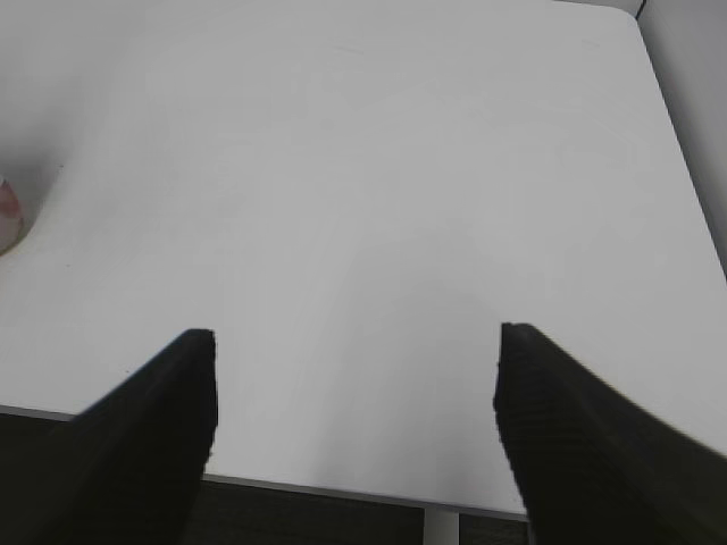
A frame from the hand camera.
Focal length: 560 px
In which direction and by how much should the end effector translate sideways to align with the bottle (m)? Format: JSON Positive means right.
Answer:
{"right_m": -0.243}
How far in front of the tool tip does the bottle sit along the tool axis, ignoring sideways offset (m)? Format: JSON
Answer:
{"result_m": 0.282}
